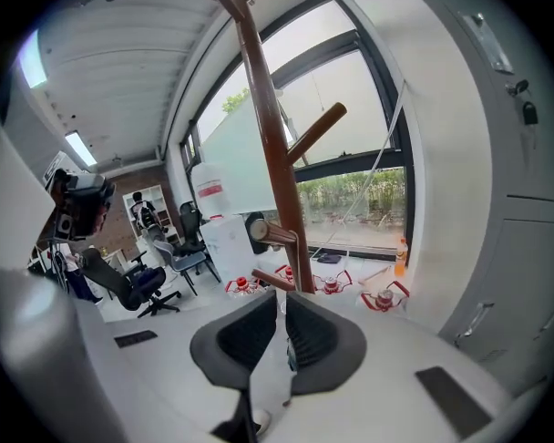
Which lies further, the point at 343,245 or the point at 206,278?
the point at 206,278

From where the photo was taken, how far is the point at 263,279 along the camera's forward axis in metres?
0.252

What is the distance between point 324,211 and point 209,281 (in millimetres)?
1955

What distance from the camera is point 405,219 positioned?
74.3cm

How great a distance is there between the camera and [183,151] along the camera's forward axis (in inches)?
117.39

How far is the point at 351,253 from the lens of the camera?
107.6 centimetres

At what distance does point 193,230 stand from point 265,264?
159.9cm

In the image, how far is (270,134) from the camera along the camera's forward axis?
0.548ft

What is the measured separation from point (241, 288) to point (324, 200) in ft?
3.263

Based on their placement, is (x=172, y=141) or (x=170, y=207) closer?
(x=172, y=141)

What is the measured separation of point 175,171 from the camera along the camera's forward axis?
2.905 m

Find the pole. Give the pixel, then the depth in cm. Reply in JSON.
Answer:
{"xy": [270, 153], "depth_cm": 17.4}

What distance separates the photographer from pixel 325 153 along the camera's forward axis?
1.251 m

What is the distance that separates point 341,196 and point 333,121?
105.6cm

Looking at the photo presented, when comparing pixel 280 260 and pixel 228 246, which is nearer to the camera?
pixel 228 246

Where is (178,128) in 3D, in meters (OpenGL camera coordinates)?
(-2.113, 2.002, -2.239)

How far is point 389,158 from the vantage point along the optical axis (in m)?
0.658

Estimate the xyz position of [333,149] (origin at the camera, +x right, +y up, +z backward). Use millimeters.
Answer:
(535, 696, -1179)
